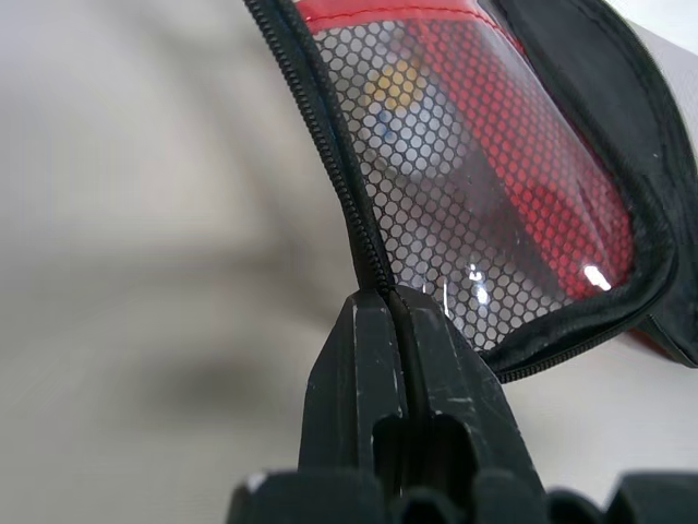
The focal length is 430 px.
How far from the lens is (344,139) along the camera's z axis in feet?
0.288

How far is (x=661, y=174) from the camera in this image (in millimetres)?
204

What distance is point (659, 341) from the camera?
7.09 inches

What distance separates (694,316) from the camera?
182 millimetres

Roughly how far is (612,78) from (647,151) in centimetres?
4.1

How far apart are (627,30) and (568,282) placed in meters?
0.175

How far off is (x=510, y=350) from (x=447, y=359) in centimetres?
6.2

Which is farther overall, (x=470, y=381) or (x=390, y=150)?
(x=390, y=150)

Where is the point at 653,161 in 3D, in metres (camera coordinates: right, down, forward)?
(0.149, -0.050, 0.208)

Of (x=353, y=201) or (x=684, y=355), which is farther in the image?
(x=684, y=355)

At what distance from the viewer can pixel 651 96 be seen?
0.218 m

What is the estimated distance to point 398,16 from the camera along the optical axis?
126 millimetres

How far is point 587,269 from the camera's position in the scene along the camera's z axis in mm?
142

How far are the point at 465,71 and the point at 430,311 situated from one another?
9.5 cm

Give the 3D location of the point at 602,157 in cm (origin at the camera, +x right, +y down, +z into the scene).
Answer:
(11.6, -4.8, 19.4)

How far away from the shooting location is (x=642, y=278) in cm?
16.4

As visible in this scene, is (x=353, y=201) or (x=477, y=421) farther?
(x=353, y=201)

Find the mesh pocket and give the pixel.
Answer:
(481, 185)
